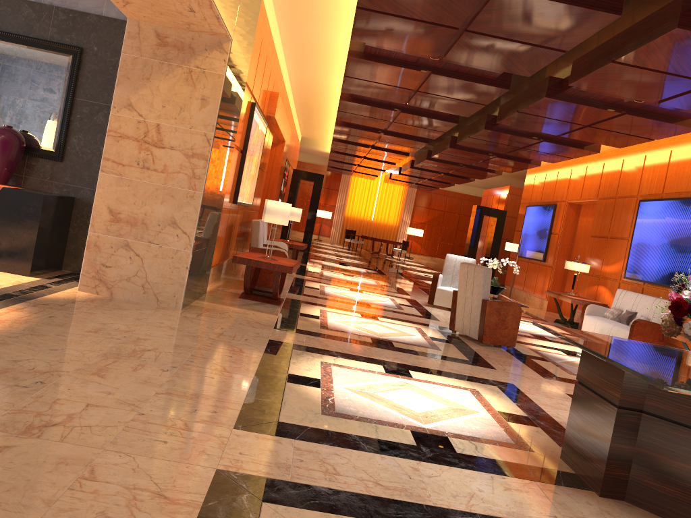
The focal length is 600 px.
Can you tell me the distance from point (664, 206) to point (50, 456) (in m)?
10.1

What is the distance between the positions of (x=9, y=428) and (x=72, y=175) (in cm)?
484

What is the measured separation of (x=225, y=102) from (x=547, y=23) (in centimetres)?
320

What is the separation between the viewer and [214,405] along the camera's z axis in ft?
11.3

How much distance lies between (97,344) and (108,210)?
6.86 feet

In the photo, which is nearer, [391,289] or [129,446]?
[129,446]

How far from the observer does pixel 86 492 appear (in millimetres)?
2239

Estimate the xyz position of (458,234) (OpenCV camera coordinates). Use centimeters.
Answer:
(579, -4, 3063)

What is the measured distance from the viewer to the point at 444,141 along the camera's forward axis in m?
14.3

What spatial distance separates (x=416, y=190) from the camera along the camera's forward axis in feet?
100

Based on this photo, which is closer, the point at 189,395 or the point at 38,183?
the point at 189,395

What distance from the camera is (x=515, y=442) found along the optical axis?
3.83 meters

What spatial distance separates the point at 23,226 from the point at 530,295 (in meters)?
12.4

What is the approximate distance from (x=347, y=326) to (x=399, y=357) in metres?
1.29

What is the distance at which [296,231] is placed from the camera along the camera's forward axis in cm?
3029

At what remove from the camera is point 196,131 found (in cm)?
593

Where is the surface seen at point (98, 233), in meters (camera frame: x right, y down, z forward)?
(-2.44, -0.01, 5.92)

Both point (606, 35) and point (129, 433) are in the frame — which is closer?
point (129, 433)

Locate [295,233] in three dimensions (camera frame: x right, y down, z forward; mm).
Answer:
(-2515, -105, 30318)

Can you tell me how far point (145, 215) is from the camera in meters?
5.94

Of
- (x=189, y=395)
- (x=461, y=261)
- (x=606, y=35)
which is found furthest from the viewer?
(x=461, y=261)

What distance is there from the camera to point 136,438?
279 centimetres

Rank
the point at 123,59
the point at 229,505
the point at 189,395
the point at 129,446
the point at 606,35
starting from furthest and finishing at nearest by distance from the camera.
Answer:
the point at 606,35 → the point at 123,59 → the point at 189,395 → the point at 129,446 → the point at 229,505
